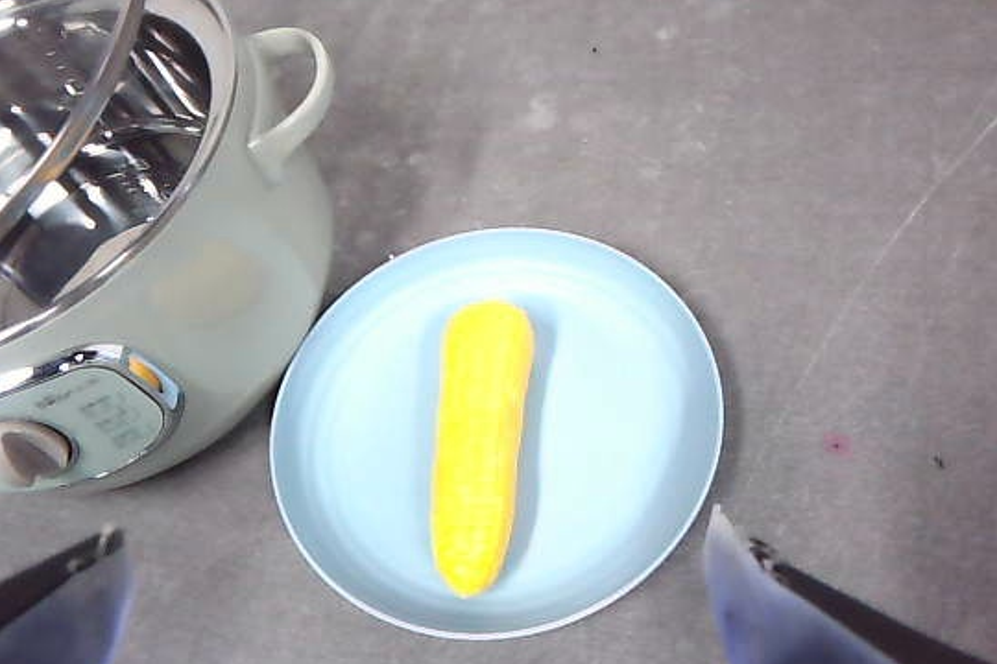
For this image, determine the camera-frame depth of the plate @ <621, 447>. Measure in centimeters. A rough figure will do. 36cm.
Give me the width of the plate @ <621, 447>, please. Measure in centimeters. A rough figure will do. 20cm.
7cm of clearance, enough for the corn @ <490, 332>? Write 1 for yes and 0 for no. 1
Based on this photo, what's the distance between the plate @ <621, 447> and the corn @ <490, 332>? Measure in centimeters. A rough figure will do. 8cm.
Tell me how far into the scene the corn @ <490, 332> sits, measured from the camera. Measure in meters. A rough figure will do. 0.37m.
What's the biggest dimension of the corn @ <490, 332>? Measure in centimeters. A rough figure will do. 13cm.
